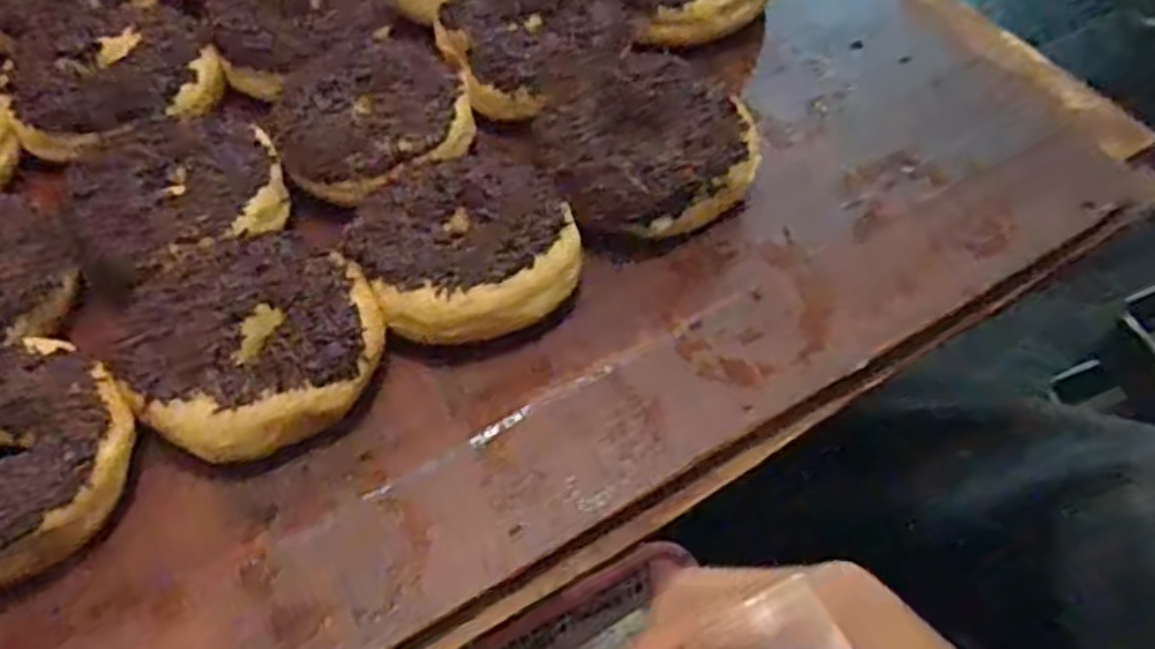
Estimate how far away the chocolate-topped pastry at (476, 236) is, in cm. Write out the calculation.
Edge pixels: (340, 247), (582, 247)
Physical size ~ 10.0 cm
Size in pixels = 582 - 340 = 242 px
Focal length ~ 920 px
Depth = focal length * physical size / size in pixels = 920 * 10.0 / 242 = 38.0 cm
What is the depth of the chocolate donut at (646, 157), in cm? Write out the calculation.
Edge pixels: (536, 144), (758, 144)
Physical size ~ 9.8 cm
Size in pixels = 758 - 536 = 222 px
Depth = focal length * physical size / size in pixels = 920 * 9.8 / 222 = 40.6 cm
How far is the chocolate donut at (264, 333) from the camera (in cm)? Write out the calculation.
Edge pixels: (136, 415), (367, 284)
Physical size ~ 10.3 cm
Size in pixels = sqrt((367 - 136)**2 + (415 - 284)**2) = 266 px
Depth = focal length * physical size / size in pixels = 920 * 10.3 / 266 = 35.6 cm
